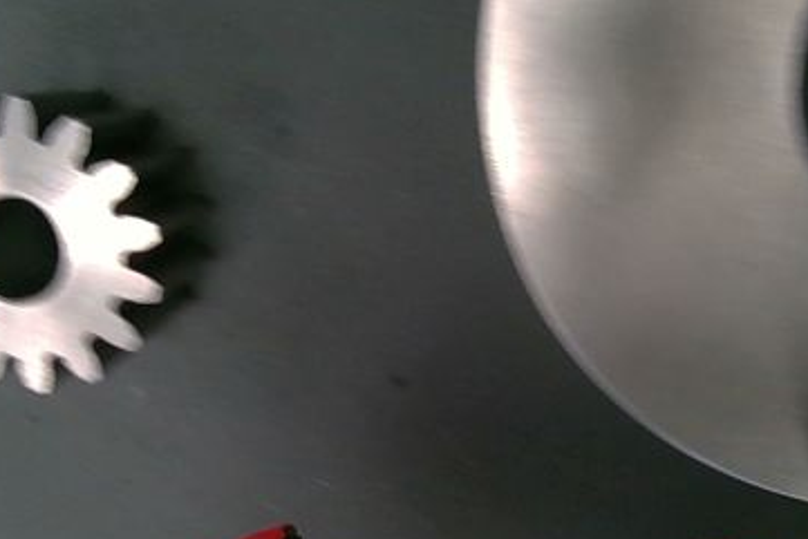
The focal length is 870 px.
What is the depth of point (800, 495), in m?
0.137
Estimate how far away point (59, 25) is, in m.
0.132
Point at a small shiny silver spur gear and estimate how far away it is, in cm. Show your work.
Position in the image: (10, 238)
Edge pixels: (9, 97), (19, 376)
Apparent span = √((19 − 9)² + (376 − 97)²) = 279 px
Physical span ≈ 3.9 cm
Distance = focal length × physical span ÷ apparent span = 870 × 3.9 ÷ 279 = 12.2 cm
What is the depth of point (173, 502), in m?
0.157
